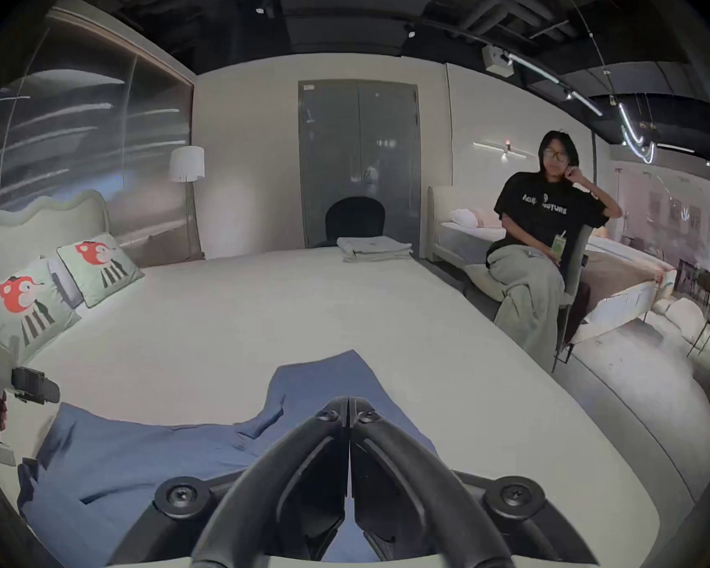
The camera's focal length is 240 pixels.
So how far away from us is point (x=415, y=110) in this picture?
241 centimeters

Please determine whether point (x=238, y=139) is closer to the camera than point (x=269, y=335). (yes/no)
no

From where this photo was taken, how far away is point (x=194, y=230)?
244 centimeters

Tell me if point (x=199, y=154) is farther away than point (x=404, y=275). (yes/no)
yes

